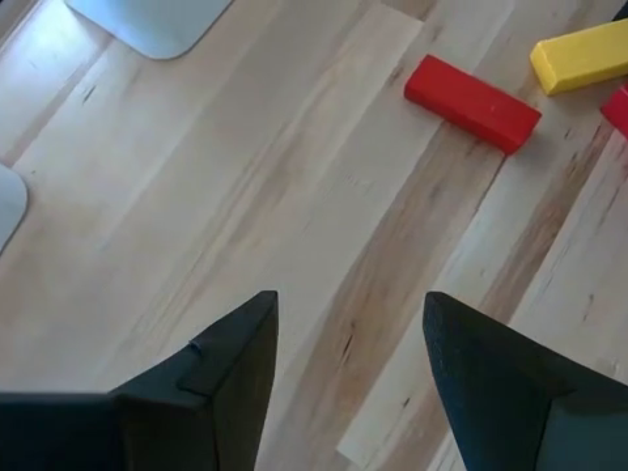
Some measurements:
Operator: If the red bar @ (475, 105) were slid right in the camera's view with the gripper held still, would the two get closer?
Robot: no
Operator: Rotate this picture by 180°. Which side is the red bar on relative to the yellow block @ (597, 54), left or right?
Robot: right
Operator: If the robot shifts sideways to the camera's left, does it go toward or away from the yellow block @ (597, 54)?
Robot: away from
